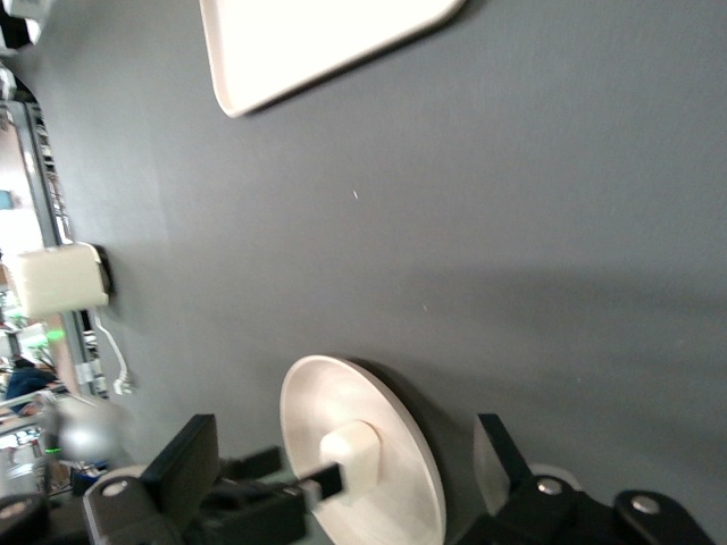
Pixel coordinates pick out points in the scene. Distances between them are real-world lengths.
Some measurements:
What distance is there between the spot at (638, 207) and the spot at (156, 348)?
78.2 cm
Is the spot at (638, 207) further back in the scene than the spot at (501, 61)? Reply YES or NO.
NO
Please report the distance between the lens and the spot at (299, 257).
40.5 cm
